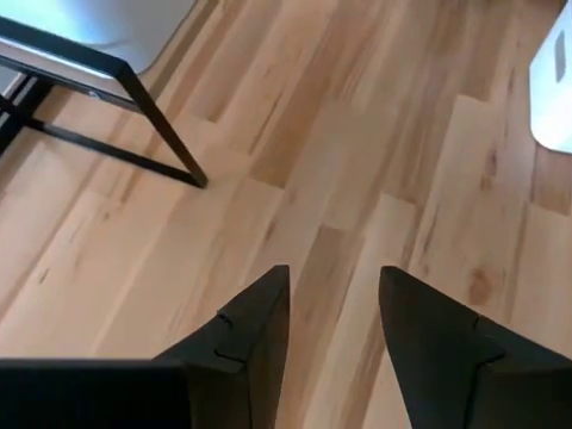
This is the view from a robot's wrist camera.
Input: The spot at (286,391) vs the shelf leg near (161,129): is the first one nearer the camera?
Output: no
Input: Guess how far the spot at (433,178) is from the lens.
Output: 0.376 m
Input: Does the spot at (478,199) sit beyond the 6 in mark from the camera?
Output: yes
